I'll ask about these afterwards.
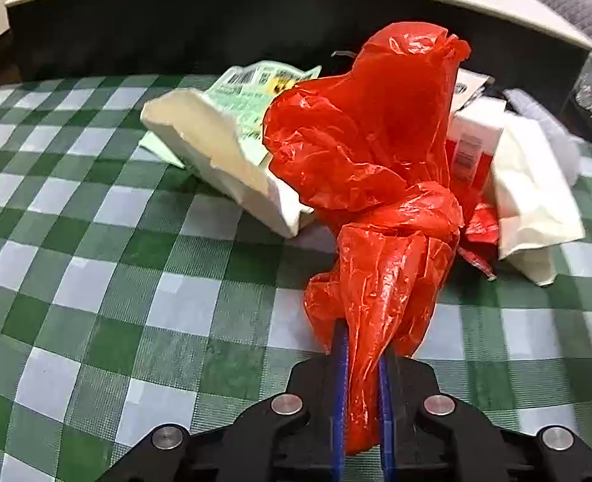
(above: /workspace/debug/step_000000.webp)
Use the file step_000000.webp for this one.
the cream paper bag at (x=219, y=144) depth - 0.163 m
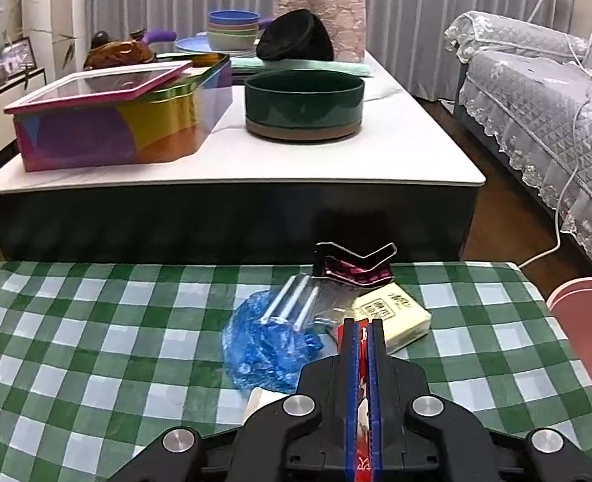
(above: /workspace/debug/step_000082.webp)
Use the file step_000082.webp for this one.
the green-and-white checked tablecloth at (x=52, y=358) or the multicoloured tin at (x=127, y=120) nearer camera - the green-and-white checked tablecloth
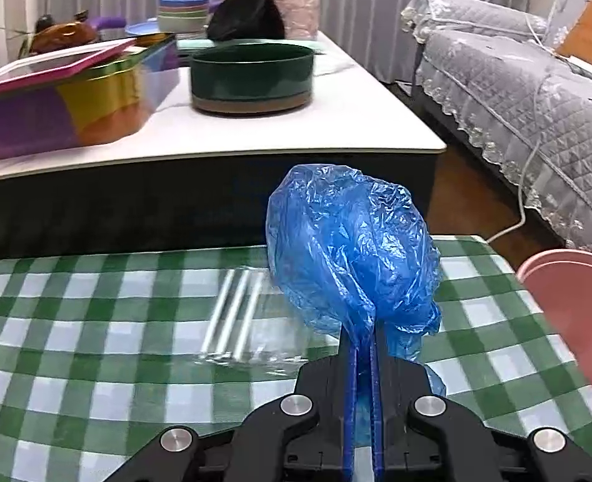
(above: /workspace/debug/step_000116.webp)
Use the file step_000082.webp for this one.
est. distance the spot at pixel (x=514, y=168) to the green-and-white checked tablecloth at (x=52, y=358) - 1.313 m
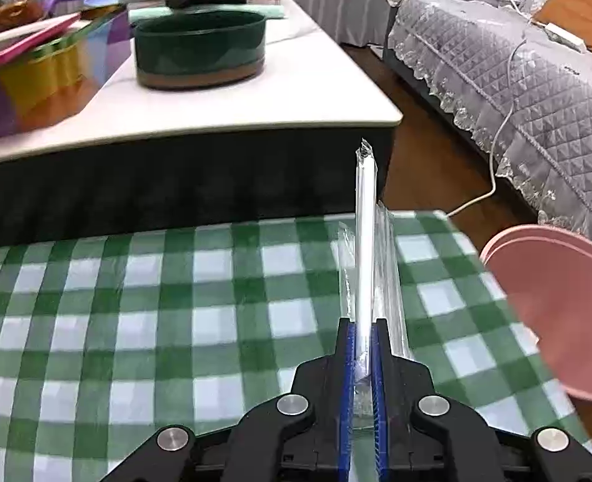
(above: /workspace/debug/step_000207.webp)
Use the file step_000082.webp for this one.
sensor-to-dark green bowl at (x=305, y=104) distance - 0.387 m
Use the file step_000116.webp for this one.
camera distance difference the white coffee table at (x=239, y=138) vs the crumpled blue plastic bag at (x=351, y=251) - 0.216 m
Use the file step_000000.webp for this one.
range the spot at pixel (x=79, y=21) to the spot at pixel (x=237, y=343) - 0.336 m
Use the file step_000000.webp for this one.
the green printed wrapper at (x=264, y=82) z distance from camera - 0.288 m
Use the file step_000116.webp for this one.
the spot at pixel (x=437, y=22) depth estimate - 1.400 m
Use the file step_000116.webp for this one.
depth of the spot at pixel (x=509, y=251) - 0.867 m
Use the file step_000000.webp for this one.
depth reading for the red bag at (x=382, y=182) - 0.122 m
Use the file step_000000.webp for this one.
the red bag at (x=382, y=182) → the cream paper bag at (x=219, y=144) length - 0.077 m
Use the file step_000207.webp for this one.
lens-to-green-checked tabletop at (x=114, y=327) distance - 0.269 m
